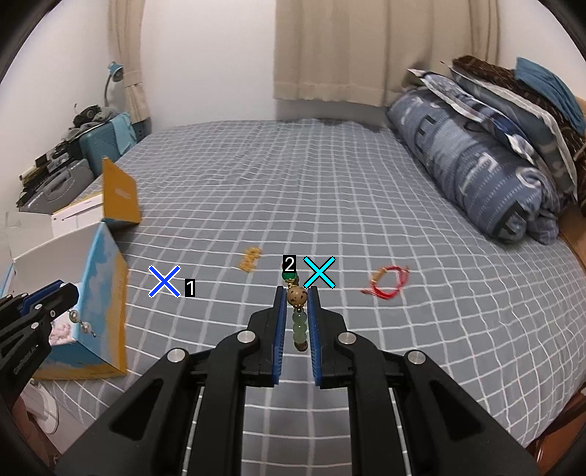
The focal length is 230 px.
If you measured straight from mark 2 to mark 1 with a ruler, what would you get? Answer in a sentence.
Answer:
That's roughly 273 millimetres.
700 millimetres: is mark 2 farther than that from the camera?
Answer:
Nope.
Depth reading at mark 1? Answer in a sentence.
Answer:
It's 342 millimetres away.
